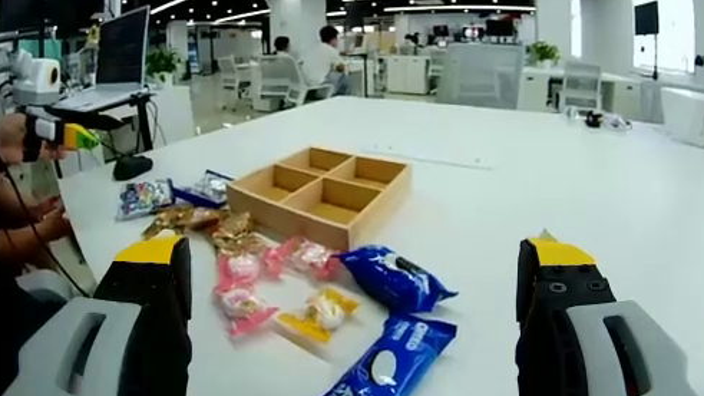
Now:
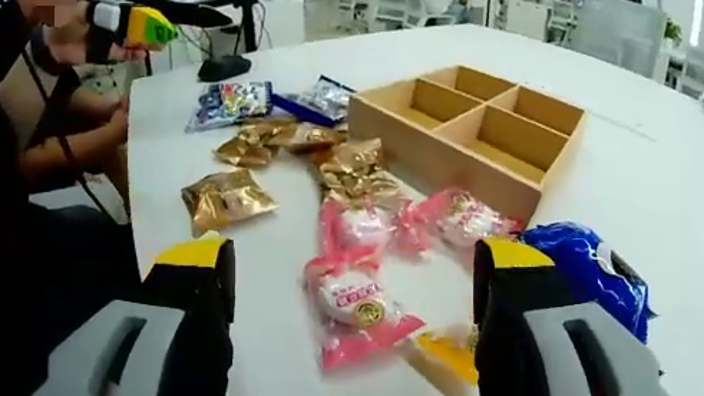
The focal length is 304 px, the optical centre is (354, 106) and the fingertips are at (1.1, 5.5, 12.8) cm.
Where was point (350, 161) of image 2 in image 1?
[231, 229]
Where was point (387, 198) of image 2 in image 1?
[256, 248]
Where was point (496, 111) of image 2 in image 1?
[330, 180]
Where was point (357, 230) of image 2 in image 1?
[238, 267]
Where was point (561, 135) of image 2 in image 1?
[377, 189]
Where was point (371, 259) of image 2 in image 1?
[248, 281]
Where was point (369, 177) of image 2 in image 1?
[244, 237]
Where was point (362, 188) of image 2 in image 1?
[240, 245]
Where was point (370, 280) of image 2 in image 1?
[248, 291]
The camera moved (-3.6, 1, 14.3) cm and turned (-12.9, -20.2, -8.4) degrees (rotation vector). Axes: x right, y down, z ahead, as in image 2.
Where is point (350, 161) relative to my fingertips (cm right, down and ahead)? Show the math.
In image 1: (231, 229)
Lens distortion: too large to triangulate
Estimated depth ~ 25.4 cm
Right of the camera = (x - centre x) * depth / focal length = (350 - 354) * 25.4 / 304 = -0.3 cm
Down from the camera = (y - centre y) * depth / focal length = (161 - 106) * 25.4 / 304 = 4.6 cm
Offset = (right, down, depth) - fingertips = (-0.3, 4.6, 25.4) - (1.1, 5.5, 12.8) = (-1.4, -0.9, 12.6) cm
Between the fingers? no
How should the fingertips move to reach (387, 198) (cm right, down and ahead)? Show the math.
In image 1: (256, 248)
Lens distortion: too large to triangulate
Estimated depth ~ 21.9 cm
Right of the camera ~ 2.5 cm
Down from the camera ~ 6.9 cm
Offset = (right, down, depth) - fingertips = (2.5, 6.9, 21.9) - (1.1, 5.5, 12.8) = (1.4, 1.4, 9.1) cm
Between the fingers? no
